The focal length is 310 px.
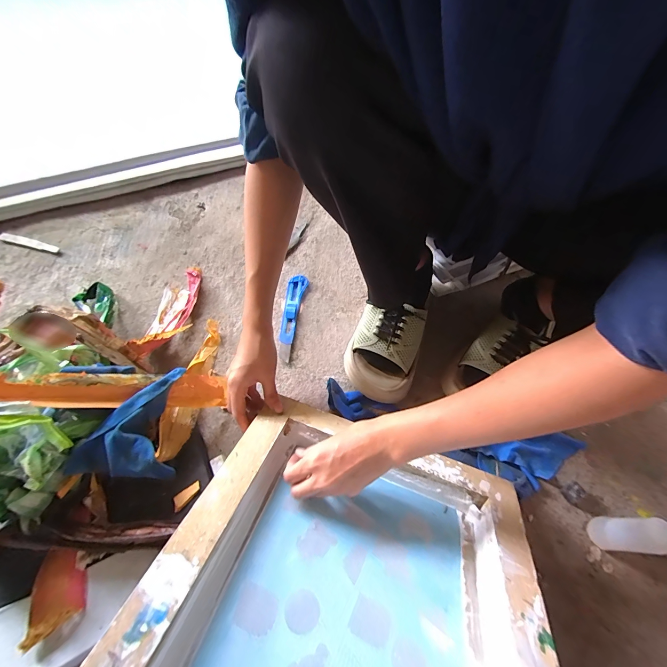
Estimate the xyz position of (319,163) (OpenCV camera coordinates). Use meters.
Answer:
(-0.010, -0.120, 0.221)

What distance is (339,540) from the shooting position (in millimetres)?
317

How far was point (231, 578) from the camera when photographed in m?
0.27

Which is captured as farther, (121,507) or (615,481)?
(615,481)

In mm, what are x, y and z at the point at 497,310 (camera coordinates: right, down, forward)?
(301, -42, 575)

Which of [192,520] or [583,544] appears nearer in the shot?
[192,520]

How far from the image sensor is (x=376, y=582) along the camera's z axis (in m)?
0.29

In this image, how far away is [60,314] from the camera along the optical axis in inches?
15.19

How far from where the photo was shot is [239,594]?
0.869ft

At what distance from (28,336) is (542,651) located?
0.58 metres

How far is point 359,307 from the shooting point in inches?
21.41

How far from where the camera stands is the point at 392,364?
45.3cm

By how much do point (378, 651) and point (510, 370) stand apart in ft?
0.82

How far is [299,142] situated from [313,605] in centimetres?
36.7

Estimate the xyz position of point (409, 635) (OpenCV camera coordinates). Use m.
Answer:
(0.065, 0.257, 0.267)

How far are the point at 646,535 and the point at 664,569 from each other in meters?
0.11

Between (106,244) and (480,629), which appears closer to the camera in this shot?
(480,629)

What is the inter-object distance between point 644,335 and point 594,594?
1.224 ft

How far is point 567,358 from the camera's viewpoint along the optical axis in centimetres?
21.4

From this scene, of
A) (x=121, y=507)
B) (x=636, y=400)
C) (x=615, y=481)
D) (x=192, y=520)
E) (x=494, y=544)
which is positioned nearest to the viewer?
(x=636, y=400)

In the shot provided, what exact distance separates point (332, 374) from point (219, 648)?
0.31 m

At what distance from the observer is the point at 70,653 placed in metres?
0.30

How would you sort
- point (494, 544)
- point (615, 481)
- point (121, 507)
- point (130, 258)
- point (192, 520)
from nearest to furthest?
point (192, 520)
point (494, 544)
point (121, 507)
point (615, 481)
point (130, 258)
